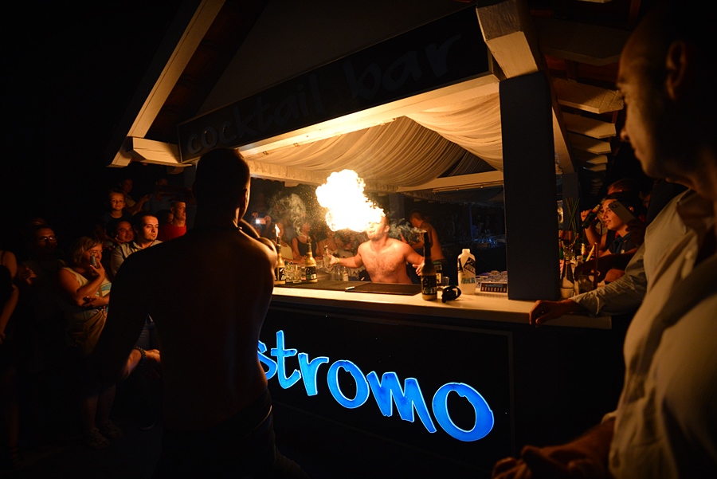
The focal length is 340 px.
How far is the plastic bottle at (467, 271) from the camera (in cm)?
187.0
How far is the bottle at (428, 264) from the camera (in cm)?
178.0
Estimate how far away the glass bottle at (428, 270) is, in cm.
178.0
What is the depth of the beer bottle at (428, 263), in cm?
178.0
